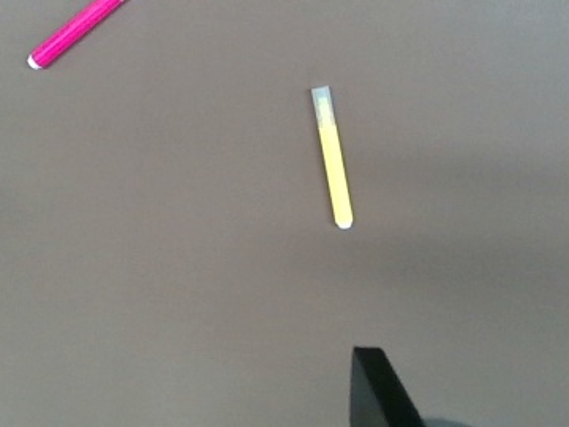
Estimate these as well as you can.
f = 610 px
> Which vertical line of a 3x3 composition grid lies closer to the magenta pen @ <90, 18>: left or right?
left
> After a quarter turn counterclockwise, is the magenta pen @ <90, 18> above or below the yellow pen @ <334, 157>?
below
